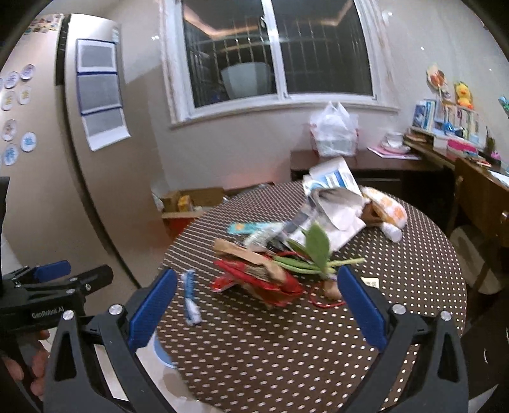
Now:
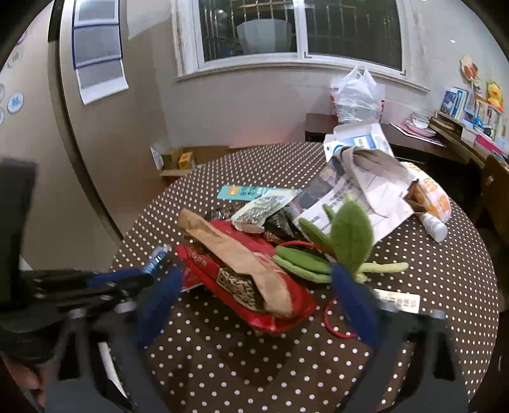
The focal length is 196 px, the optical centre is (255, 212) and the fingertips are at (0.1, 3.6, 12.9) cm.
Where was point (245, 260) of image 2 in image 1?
[259, 258]
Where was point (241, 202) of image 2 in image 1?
[247, 235]
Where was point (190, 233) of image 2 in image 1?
[223, 251]
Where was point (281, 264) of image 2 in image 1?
[278, 264]
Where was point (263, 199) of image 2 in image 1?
[262, 230]
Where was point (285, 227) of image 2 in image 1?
[279, 246]
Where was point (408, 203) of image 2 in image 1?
[363, 218]
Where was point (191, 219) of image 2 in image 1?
[224, 242]
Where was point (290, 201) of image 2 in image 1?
[282, 230]
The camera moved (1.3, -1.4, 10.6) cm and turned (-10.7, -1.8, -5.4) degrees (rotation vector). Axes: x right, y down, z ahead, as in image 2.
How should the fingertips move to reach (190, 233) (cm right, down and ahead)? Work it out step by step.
In image 1: (223, 251)
Lens distortion: small
Without the rotation = (223, 251) rotated by (10.7, 1.8, 5.4) degrees = (228, 211)
Shift in x = 228 - 190 = 38 px
Pixels from centre = 228 - 255 = -27 px
Depth = (focal length * move right - pixels from centre * move ahead) / shift = (196 * 1.3 - (-27) * 10.6) / 38 = (254.8 - (-286.2)) / 38 = 541 / 38 = 14.2 cm
Right of the camera ≈ -4.9 cm
Down from the camera ≈ 1.6 cm
Offset = (right, down, depth) - fingertips = (-4.9, 1.6, 14.2) - (0.1, 3.6, 12.9) = (-5.0, -2.0, 1.3) cm
Between the fingers? no
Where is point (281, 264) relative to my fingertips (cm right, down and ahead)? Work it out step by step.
In image 1: (278, 264)
Lens distortion: small
Without the rotation = (278, 264) rotated by (10.7, 1.8, 5.4) degrees = (280, 229)
Shift in y = 229 - 264 = -35 px
Pixels from centre = 229 - 212 = 17 px
Depth = (focal length * move down - pixels from centre * move ahead) / shift = (196 * (-1.4) - 17 * 10.6) / (-35) = (-274.4 - 180.2) / (-35) = -454.6 / (-35) = 13.0 cm
Right of the camera = (x - centre x) * depth / focal length = (281 - 255) * 13.0 / 196 = 1.7 cm
Down from the camera = (y - centre y) * depth / focal length = (264 - 212) * 13.0 / 196 = 3.4 cm
Offset = (right, down, depth) - fingertips = (1.7, 3.4, 13.0) - (0.1, 3.6, 12.9) = (1.6, -0.2, 0.1) cm
Between the fingers? yes
